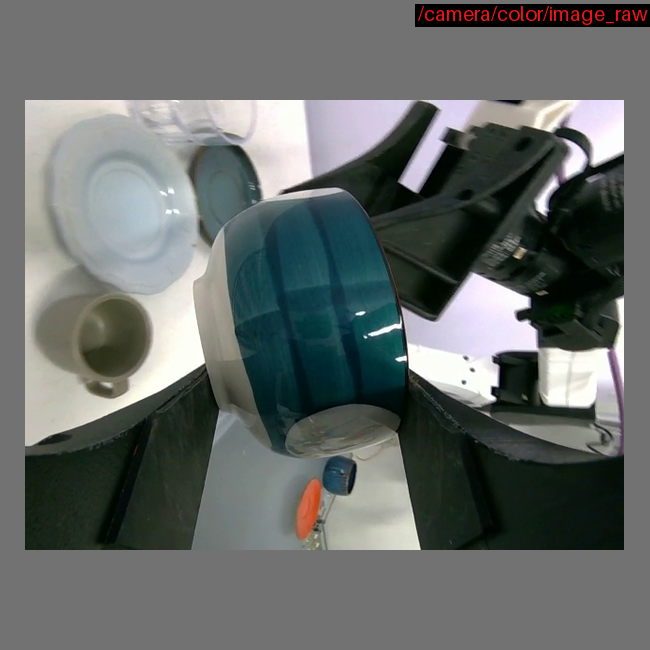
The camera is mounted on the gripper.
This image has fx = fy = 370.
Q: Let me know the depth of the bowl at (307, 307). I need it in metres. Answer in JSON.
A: {"estimate_m": 0.110}
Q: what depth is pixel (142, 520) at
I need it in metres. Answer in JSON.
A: {"estimate_m": 0.083}
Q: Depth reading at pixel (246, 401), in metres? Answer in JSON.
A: {"estimate_m": 0.119}
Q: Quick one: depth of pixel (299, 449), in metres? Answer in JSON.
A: {"estimate_m": 0.126}
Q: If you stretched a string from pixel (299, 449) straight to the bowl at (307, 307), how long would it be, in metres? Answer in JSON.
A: {"estimate_m": 0.050}
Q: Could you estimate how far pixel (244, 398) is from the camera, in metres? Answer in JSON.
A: {"estimate_m": 0.118}
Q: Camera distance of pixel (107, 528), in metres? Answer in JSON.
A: {"estimate_m": 0.072}
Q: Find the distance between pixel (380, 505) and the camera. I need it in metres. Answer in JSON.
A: {"estimate_m": 1.218}
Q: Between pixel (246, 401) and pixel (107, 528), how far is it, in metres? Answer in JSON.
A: {"estimate_m": 0.052}
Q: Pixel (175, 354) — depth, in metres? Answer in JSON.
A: {"estimate_m": 0.404}
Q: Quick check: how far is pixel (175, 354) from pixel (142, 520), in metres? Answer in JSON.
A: {"estimate_m": 0.343}
